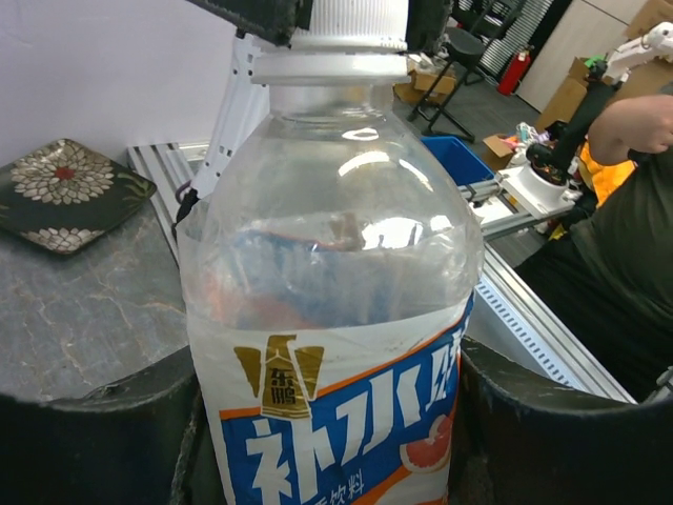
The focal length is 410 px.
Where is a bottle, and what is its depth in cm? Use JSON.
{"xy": [330, 253], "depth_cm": 6.9}
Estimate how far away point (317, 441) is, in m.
0.074
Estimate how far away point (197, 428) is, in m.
0.077
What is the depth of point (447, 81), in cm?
294.4
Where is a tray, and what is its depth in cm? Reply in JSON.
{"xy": [66, 195], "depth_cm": 62.0}
